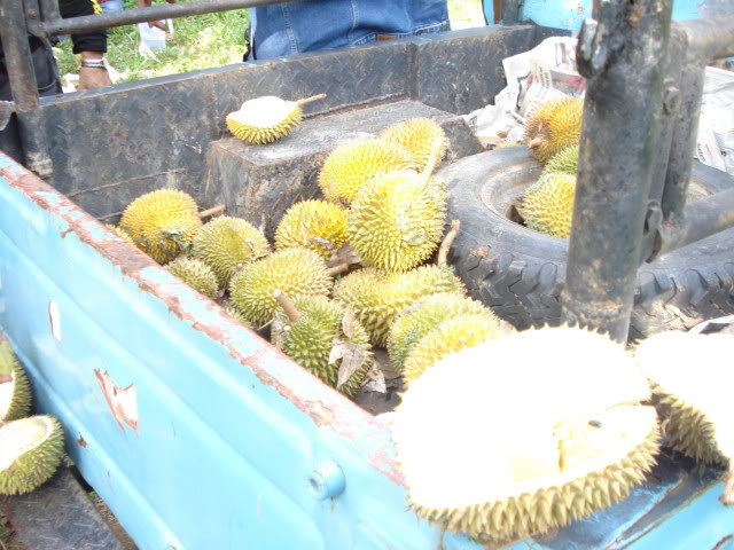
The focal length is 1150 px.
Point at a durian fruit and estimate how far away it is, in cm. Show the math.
Location: (525, 434)
Endpoints: (401, 466), (647, 398)
Apparent size = √((647 - 401)² + (466 - 398)²) = 255 px
Actual size ≈ 25.0 cm
Distance = focal length · actual size / apparent size = 1150 · 25.0 / 255 = 112.7 cm
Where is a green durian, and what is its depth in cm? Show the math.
Location: (390, 295)
Endpoints: (335, 299), (458, 277)
Apparent size = √((458 - 335)² + (299 - 277)²) = 125 px
Actual size ≈ 18.5 cm
Distance = focal length · actual size / apparent size = 1150 · 18.5 / 125 = 170.2 cm
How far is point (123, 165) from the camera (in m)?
2.031
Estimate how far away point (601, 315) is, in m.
1.198
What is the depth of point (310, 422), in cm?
120.4
